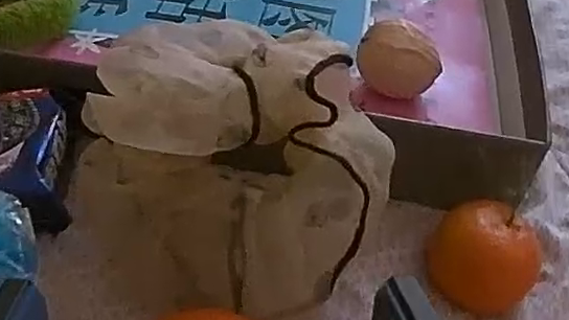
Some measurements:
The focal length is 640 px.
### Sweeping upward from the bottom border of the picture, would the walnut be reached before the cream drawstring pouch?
No.

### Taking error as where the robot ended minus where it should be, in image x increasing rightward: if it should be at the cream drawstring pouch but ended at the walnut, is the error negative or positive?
Positive.

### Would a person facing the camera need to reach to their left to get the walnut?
Yes.

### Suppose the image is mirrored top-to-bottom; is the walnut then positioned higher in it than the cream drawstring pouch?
No.

